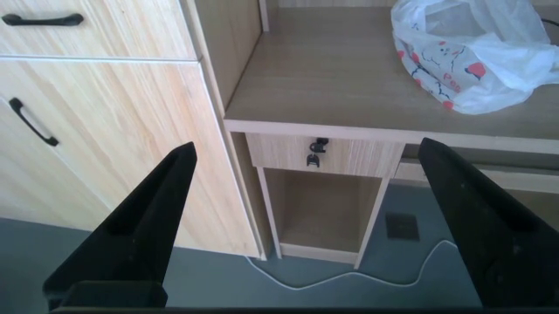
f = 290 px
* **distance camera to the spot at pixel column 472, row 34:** 57.5 centimeters
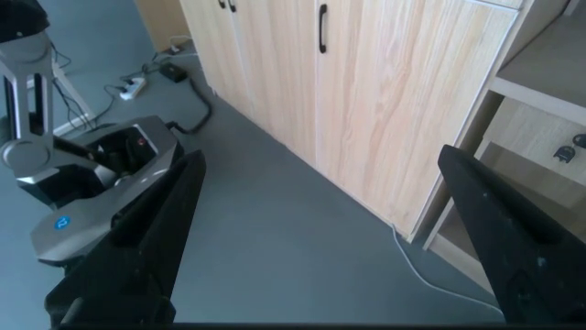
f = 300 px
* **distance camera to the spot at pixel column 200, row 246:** 111.2 centimeters
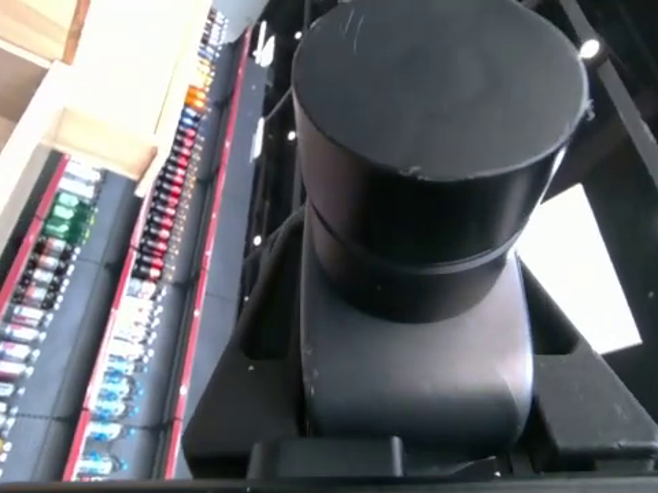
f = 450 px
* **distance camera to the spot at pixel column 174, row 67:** 97.9 centimeters
